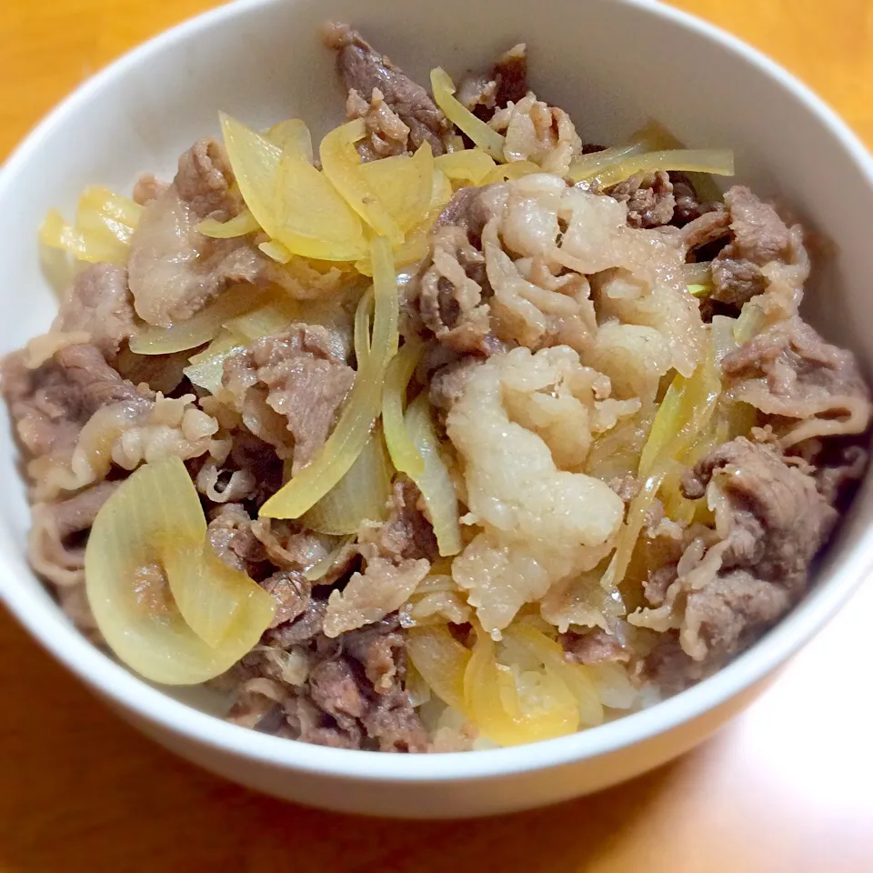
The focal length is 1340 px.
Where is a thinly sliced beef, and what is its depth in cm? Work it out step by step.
Pixel: (744, 553)
Endpoints: (689, 680), (786, 458)
Apparent size = √((786 − 689)² + (680 − 458)²) = 242 px
Physical size ≈ 3.7 cm
Depth = focal length × physical size / apparent size = 1340 × 3.7 / 242 = 20.5 cm
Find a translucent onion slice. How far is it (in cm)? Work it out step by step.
Pixel: (356, 403)
Endpoints: (298, 517), (388, 242)
Apparent size = √((388 − 298)² + (517 − 242)²) = 289 px
Physical size ≈ 4.7 cm
Depth = focal length × physical size / apparent size = 1340 × 4.7 / 289 = 21.8 cm
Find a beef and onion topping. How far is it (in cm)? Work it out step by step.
Pixel: (435, 419)
Endpoints: (15, 426), (867, 413)
Apparent size = √((867 − 15)² + (426 − 413)²) = 852 px
Physical size ≈ 13.8 cm
Depth = focal length × physical size / apparent size = 1340 × 13.8 / 852 = 21.7 cm
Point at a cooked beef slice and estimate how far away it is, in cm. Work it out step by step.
Pixel: (390, 86)
Endpoints: (327, 29), (445, 146)
Apparent size = √((445 − 327)² + (146 − 29)²) = 166 px
Physical size ≈ 3.2 cm
Depth = focal length × physical size / apparent size = 1340 × 3.2 / 166 = 25.8 cm
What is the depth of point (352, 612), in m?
0.208
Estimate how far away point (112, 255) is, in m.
0.247
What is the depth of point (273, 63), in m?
0.264
